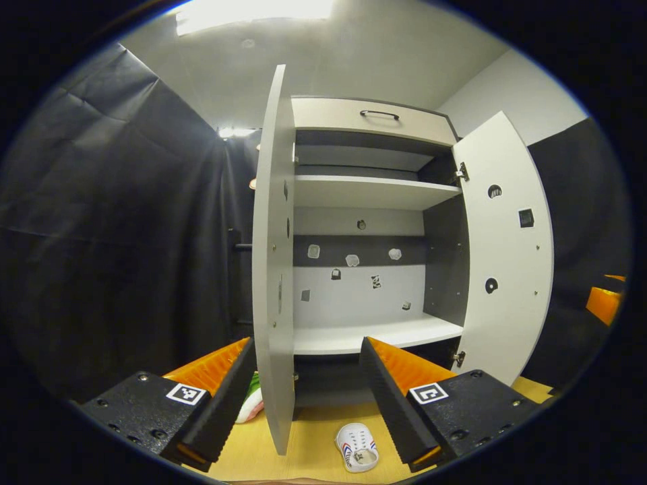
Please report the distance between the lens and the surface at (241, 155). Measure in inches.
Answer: 38.1 inches
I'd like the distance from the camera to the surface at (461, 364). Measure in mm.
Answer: 398 millimeters
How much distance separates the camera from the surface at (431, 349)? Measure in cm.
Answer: 57.6 centimeters
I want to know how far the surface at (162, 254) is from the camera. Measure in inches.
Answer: 21.4 inches
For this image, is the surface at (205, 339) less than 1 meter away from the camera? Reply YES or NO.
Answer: YES
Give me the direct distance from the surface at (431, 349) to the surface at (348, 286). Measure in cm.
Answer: 39.5 centimeters
